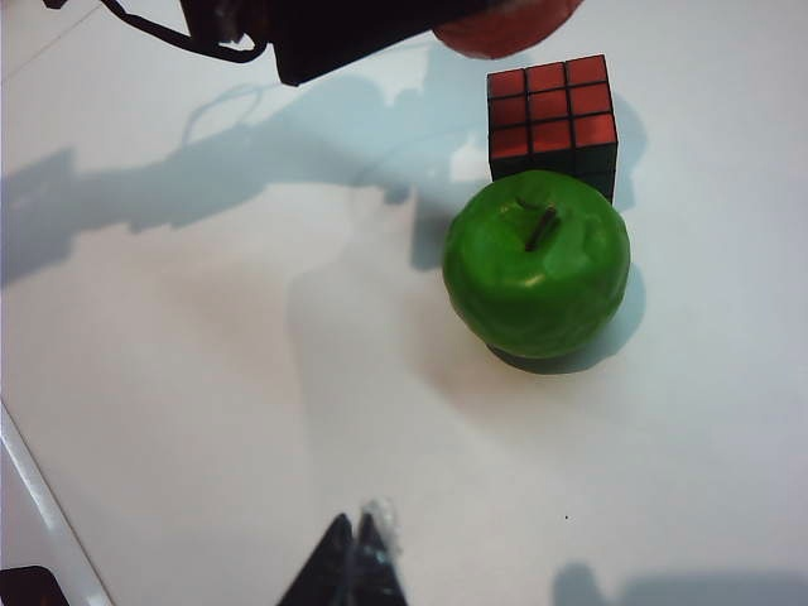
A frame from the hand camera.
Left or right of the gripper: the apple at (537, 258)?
Right
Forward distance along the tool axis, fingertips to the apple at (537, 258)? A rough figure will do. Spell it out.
One hundred forty millimetres
